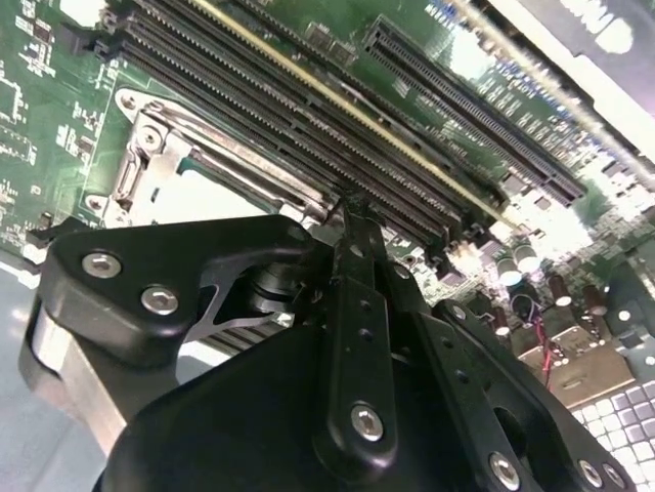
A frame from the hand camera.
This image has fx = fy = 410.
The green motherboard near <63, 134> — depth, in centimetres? about 15.8 cm
